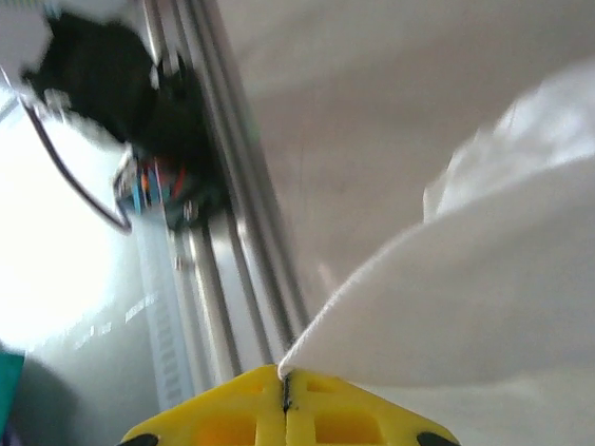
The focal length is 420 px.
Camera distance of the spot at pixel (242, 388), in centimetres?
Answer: 7.8
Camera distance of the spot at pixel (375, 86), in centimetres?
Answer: 32.8
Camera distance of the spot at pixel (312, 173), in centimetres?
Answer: 33.3
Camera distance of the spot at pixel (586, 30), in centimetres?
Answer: 26.3
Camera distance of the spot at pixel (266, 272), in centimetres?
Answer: 32.6
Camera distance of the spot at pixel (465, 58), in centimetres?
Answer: 29.7
